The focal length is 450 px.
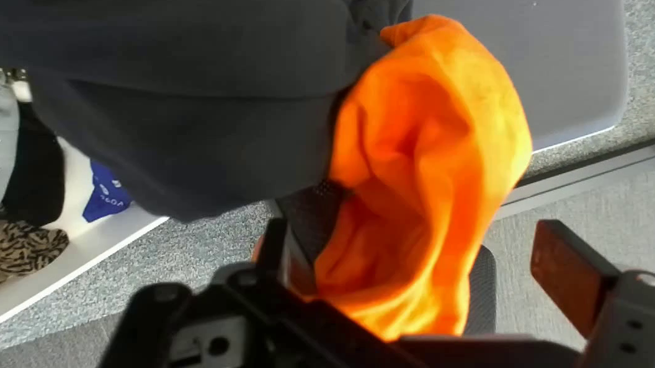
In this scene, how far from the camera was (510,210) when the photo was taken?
1.55 metres

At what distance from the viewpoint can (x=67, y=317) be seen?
1.33m

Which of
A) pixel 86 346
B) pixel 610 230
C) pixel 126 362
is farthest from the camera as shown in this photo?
pixel 610 230

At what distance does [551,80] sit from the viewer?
0.64m

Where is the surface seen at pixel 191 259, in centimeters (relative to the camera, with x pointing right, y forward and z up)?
(-40.1, 135.1, -22.2)

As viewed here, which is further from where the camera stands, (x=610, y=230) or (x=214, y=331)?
(x=610, y=230)

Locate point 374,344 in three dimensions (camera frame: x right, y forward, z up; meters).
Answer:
(0.009, 0.086, -0.030)

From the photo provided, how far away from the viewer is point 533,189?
154.7 centimetres

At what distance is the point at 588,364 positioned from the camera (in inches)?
3.08

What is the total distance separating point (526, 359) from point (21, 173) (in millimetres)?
648

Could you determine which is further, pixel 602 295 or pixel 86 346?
pixel 86 346

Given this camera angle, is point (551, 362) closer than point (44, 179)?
Yes

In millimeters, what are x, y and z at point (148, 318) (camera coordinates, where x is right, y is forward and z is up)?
(-39, 99, -29)

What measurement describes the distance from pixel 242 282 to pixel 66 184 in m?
0.60

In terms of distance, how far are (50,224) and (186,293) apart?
61.7 centimetres

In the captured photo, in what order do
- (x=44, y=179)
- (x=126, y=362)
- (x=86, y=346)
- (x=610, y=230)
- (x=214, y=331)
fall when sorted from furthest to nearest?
(x=610, y=230), (x=86, y=346), (x=44, y=179), (x=214, y=331), (x=126, y=362)

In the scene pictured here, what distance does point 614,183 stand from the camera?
5.272 feet

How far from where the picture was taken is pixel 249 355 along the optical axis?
0.12 m

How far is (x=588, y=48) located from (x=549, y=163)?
994 mm

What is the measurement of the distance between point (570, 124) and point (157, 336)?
2.279ft

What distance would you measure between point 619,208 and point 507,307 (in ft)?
1.76

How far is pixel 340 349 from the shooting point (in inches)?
3.32

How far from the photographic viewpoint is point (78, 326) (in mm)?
1353
